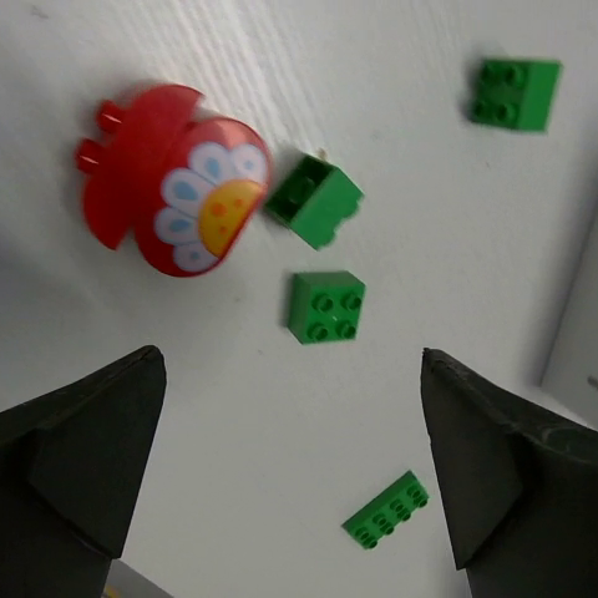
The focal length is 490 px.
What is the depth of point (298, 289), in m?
0.25
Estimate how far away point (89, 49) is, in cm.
17.3
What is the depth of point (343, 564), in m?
0.38
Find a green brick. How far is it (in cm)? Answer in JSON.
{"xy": [405, 495], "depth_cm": 35.9}
